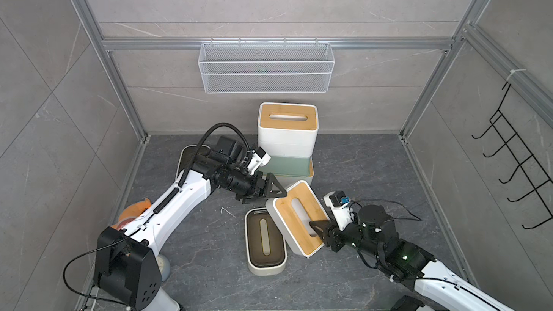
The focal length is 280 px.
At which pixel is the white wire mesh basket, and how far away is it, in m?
(237, 74), 1.008 m
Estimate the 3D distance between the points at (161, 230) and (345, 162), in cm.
84.5
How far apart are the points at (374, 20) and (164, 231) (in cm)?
88.0
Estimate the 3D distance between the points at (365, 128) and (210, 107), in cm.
70.6
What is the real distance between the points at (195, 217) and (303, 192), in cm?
42.4
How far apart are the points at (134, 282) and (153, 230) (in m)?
0.082
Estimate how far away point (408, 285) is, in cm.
56.2
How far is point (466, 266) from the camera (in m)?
0.915
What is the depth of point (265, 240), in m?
0.856
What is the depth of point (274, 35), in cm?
92.2
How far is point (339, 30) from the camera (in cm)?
91.8
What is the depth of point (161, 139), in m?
1.223
